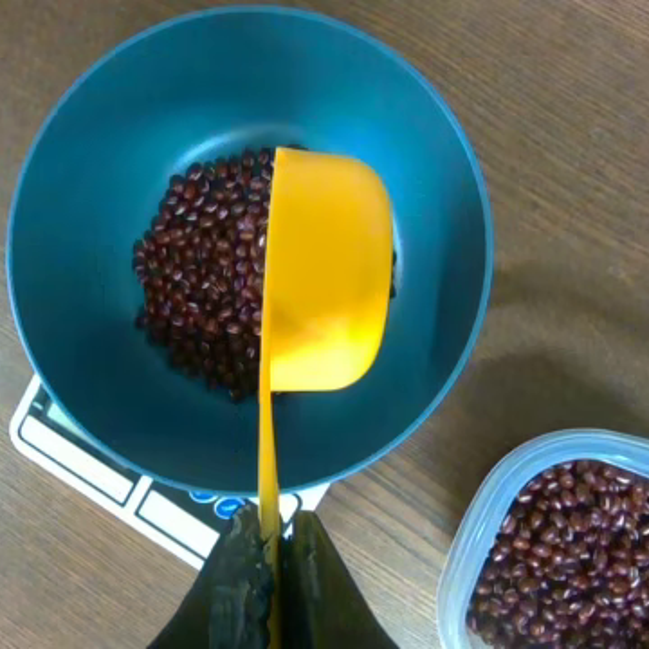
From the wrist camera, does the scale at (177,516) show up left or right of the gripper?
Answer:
left
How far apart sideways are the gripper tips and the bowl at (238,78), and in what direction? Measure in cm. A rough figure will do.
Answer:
left 2
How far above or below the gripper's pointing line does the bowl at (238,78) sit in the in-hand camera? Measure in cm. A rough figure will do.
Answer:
up 6
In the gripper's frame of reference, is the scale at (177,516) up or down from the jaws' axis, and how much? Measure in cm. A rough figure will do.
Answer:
down 14
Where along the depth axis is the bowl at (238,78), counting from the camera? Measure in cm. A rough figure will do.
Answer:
23
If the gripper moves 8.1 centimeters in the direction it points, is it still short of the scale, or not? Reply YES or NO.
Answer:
YES
